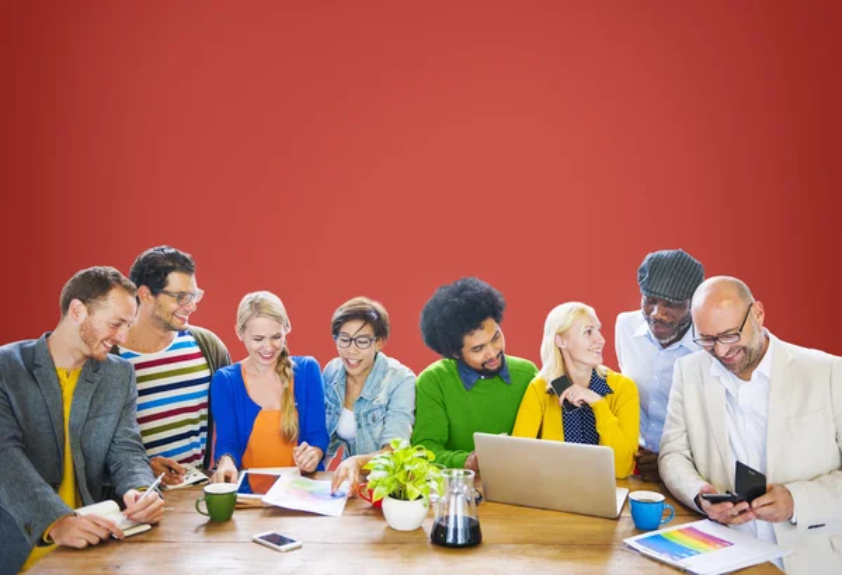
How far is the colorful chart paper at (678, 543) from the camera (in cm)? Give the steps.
Edge pixels: (636, 540), (732, 544)
True size across the line of sight ≈ 25.4 cm
Size in pixels = √((732 - 636)² + (544 - 540)²) = 96 px
Focal length ≈ 780 px
Distance = focal length · true size / size in pixels = 780 · 25.4 / 96 = 206.4 cm
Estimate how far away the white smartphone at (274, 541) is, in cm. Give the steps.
Edge pixels: (256, 534), (297, 549)
True size across the line of sight ≈ 11.4 cm
Size in pixels = √((297 - 256)² + (549 - 534)²) = 44 px
Distance = focal length · true size / size in pixels = 780 · 11.4 / 44 = 202.1 cm
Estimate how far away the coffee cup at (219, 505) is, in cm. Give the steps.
Edge pixels: (195, 502), (236, 502)
True size across the line of sight ≈ 11.7 cm
Size in pixels = 236 - 195 = 41 px
Distance = focal length · true size / size in pixels = 780 · 11.7 / 41 = 222.6 cm
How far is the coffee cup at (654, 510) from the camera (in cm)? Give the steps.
Edge pixels: (629, 510), (675, 510)
True size across the line of sight ≈ 12.4 cm
Size in pixels = 675 - 629 = 46 px
Distance = focal length · true size / size in pixels = 780 · 12.4 / 46 = 210.3 cm
